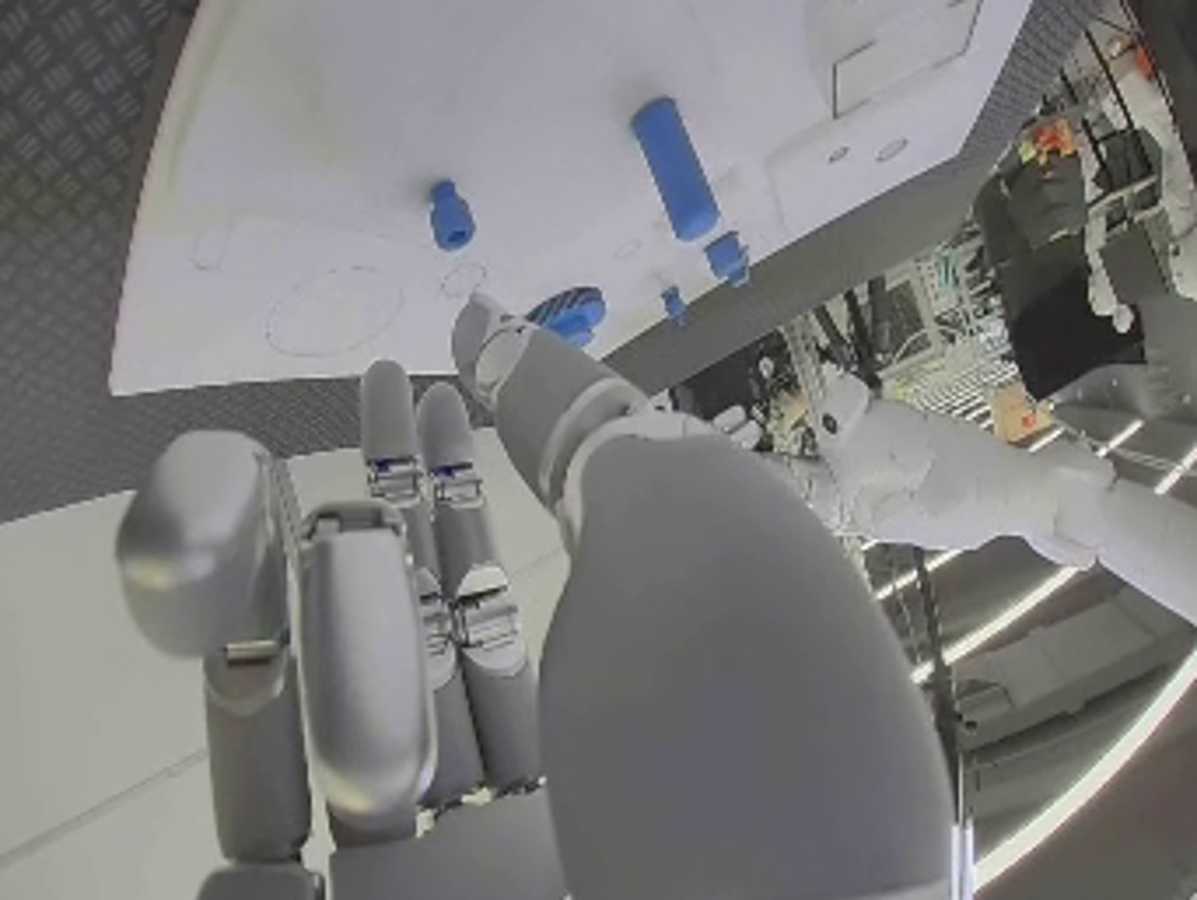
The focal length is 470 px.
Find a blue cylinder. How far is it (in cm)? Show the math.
Location: (659, 134)
Edges: (648, 102), (702, 232)
Apparent span = sqrt((702 - 648)^2 + (232 - 102)^2) = 141 px
True span: about 4.3 cm
Depth = focal length * true span / apparent span = 470 * 4.3 / 141 = 14.3 cm
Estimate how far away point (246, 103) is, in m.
0.084
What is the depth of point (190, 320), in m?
0.143
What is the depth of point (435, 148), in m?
0.132
